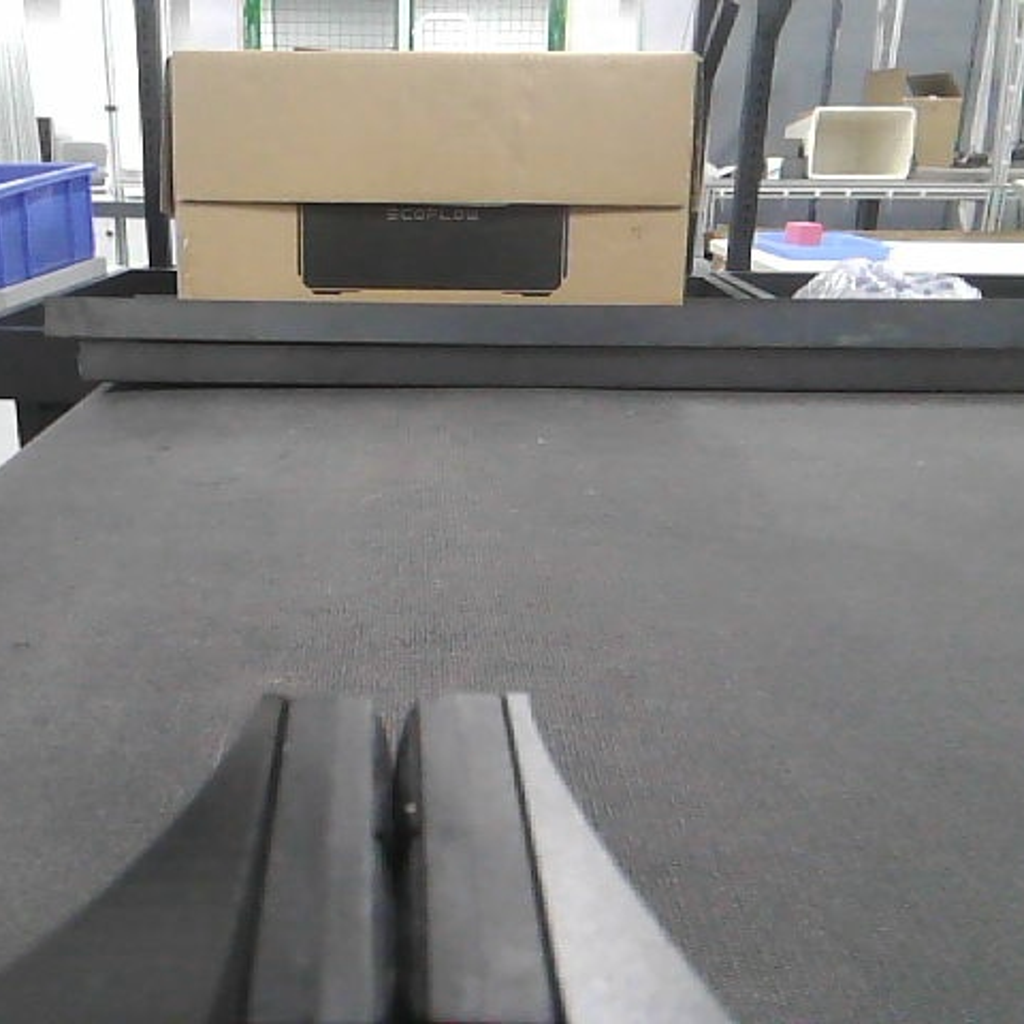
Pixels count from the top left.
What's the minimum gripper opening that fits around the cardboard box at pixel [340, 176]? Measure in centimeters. roughly 20.8 centimeters
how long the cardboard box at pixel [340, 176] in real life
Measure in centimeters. Around 45.1 centimeters, longest side.
